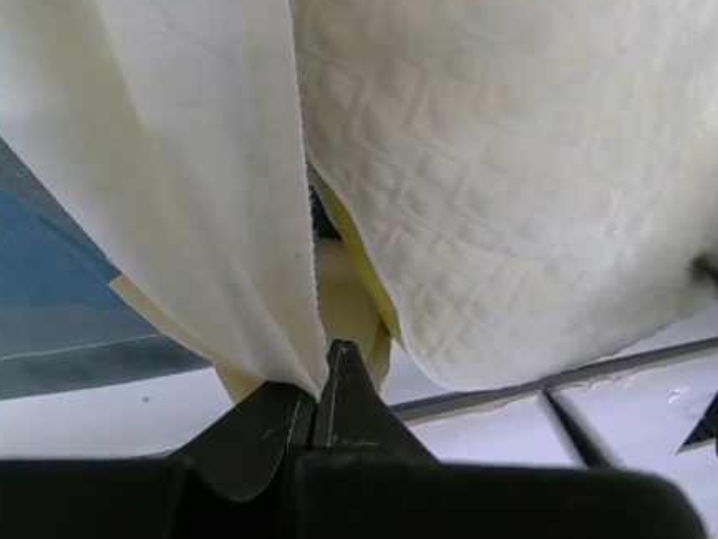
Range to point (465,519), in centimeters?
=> 3
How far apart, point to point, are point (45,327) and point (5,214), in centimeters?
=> 6
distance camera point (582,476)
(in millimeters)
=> 34
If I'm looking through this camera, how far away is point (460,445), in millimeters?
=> 436
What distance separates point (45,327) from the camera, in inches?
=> 11
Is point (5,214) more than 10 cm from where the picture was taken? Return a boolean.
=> true
